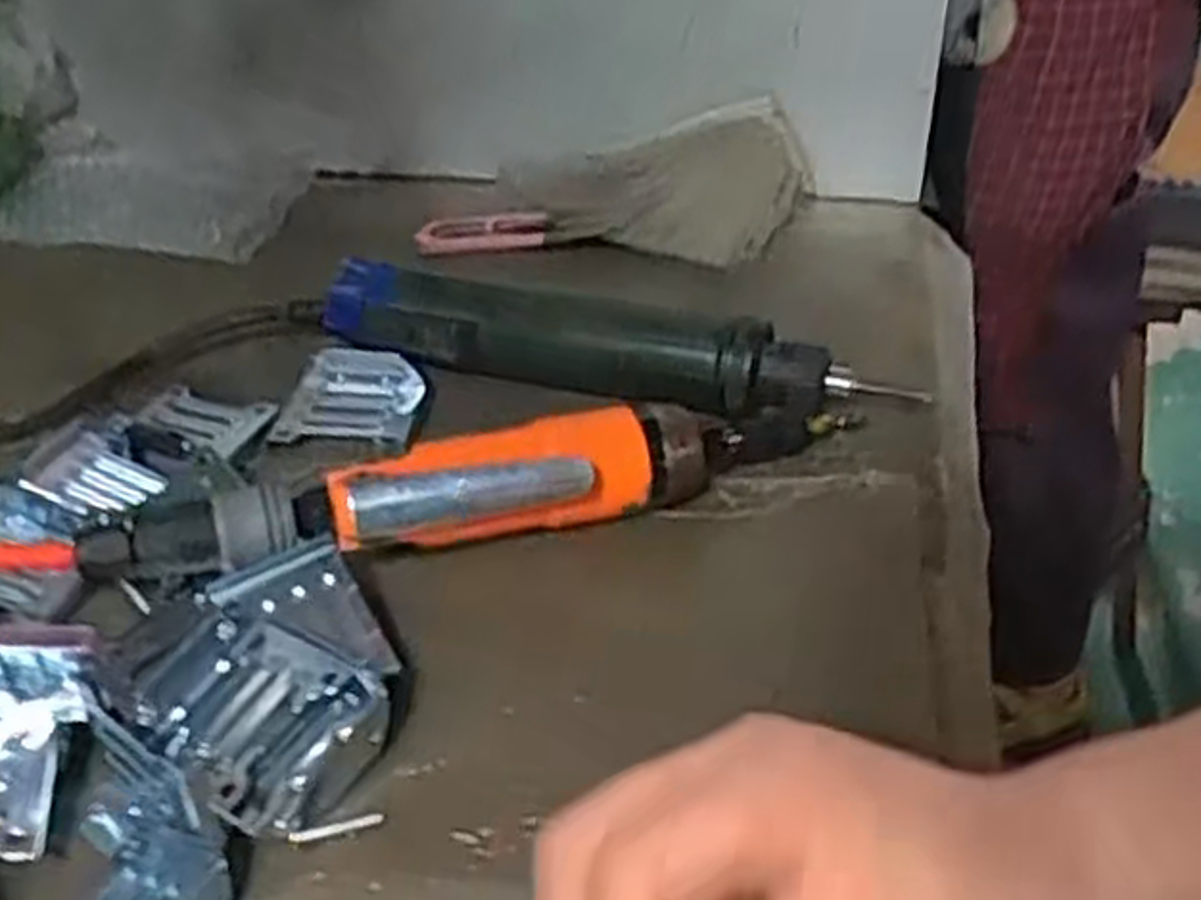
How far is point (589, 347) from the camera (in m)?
0.54
